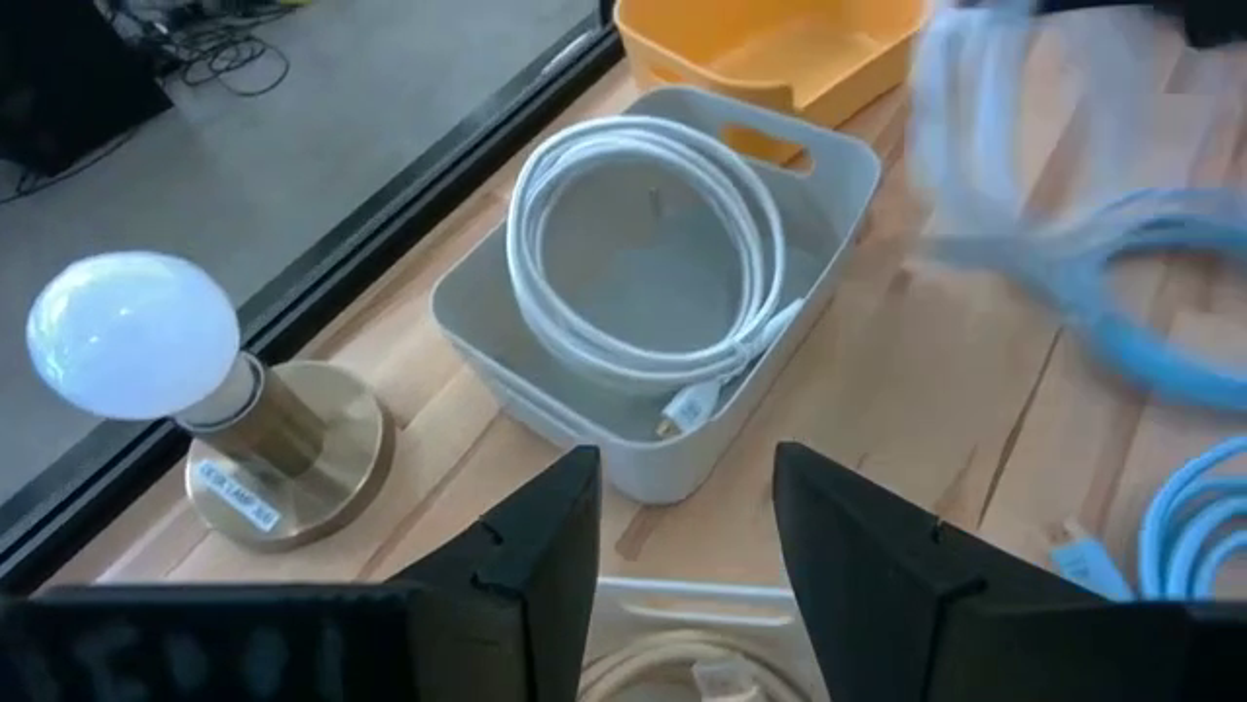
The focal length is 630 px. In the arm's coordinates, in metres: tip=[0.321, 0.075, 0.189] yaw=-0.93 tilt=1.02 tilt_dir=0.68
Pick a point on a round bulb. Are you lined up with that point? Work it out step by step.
Round bulb: pixel (133, 342)
Going straight down, the gripper lands at: (686, 649)
Error right in the picture ≈ -0.176 m
Error up in the picture ≈ 0.078 m
Picture right, in the arm's axes = (cos(yaw), sin(yaw)) = (cos(-0.93), sin(-0.93)) = (0.598, -0.802)
Picture up, in the arm's axes = (-sin(yaw), cos(yaw)) = (0.802, 0.598)
Move = error right · picture right + error up · picture up = -0.176 · (0.598, -0.802) + 0.078 · (0.802, 0.598) = (-0.043, 0.188) m
Goal = tip + move = (0.321, 0.075) + (-0.043, 0.188) = (0.278, 0.263) m
Length of the move = √((-0.043)² + 0.188²) = 0.193 m
Lined up (within 0.02 m)? 0.193 ≥ 0.02, so no
